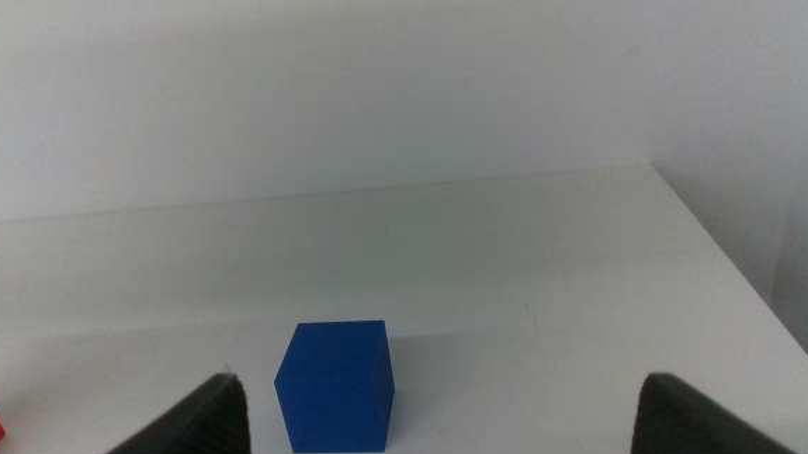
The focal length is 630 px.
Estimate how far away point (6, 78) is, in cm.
59.2
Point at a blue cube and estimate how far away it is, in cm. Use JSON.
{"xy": [333, 384], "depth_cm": 30.8}
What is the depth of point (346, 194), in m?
0.641
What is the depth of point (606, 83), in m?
0.588
